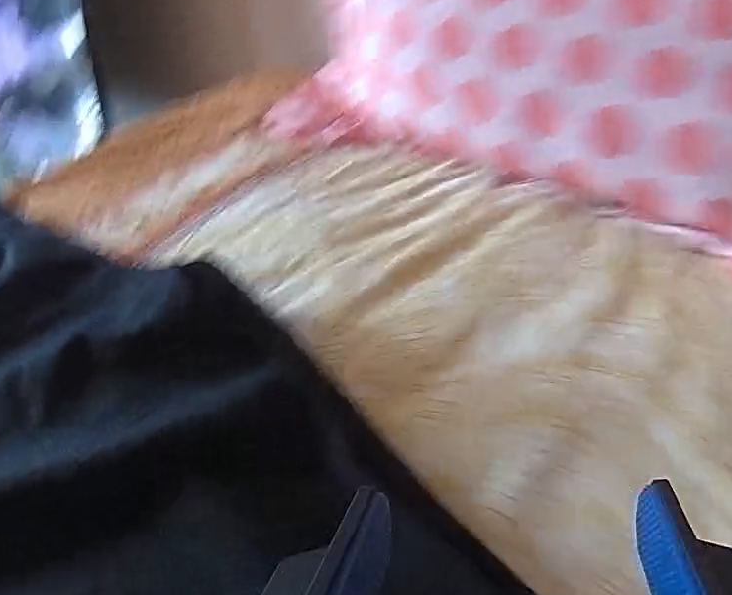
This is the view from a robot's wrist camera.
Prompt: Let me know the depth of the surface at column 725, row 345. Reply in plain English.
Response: As far as I can tell, the surface at column 725, row 345 is 8.6 inches from the camera.

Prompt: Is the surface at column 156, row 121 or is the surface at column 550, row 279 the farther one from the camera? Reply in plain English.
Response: For the surface at column 156, row 121 versus the surface at column 550, row 279, the deeper object is the surface at column 156, row 121.

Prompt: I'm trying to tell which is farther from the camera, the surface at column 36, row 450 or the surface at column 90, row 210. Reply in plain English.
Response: Comparing the surface at column 36, row 450 with the surface at column 90, row 210, the object at greater depth is the surface at column 90, row 210.

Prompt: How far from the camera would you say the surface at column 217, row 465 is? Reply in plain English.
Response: The surface at column 217, row 465 lies at roughly 7.5 inches from the camera.

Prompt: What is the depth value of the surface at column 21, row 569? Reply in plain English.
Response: Measured from the camera, the surface at column 21, row 569 is 6.9 inches away.

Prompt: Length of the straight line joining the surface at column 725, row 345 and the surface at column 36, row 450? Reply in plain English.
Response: From the surface at column 725, row 345 to the surface at column 36, row 450 it is 10.9 inches.

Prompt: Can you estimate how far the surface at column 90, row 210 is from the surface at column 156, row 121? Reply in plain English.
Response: Measured point to point, the surface at column 156, row 121 and the surface at column 90, row 210 are 6.3 inches apart.

